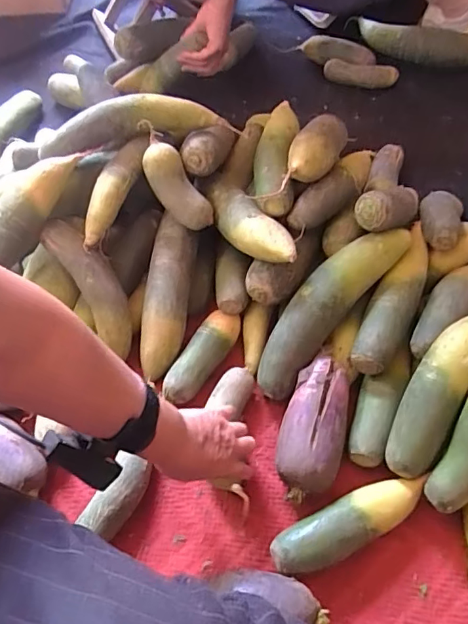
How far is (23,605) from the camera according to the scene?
0.683ft

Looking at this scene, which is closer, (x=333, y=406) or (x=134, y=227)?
(x=333, y=406)

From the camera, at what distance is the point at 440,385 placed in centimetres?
54.1

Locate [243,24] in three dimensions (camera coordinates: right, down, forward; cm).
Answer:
(2.1, -63.5, 110.1)

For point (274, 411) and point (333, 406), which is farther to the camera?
point (274, 411)

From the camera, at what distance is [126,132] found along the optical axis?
669 millimetres

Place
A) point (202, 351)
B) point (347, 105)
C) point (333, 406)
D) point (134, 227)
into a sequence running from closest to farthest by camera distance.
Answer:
point (333, 406) < point (202, 351) < point (134, 227) < point (347, 105)

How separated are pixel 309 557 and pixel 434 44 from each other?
3.204ft

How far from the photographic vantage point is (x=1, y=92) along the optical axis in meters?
1.086

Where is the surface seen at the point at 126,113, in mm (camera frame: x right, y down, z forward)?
(-140, -261, 654)

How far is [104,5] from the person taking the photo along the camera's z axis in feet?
3.829

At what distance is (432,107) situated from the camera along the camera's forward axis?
0.986 meters

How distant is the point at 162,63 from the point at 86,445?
0.782m

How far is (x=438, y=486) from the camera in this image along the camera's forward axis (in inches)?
21.00

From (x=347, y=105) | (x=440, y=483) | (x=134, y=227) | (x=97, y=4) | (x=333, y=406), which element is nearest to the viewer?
(x=440, y=483)

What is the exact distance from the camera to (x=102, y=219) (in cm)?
65.6

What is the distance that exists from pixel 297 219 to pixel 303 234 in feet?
0.072

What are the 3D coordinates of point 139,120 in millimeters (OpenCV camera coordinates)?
(-125, -252, 657)

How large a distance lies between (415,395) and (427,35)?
80.7cm

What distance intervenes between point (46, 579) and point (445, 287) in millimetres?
558

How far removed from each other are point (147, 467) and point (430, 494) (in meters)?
0.328

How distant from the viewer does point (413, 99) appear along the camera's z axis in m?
0.989

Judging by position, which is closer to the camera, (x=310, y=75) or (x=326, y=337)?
(x=326, y=337)
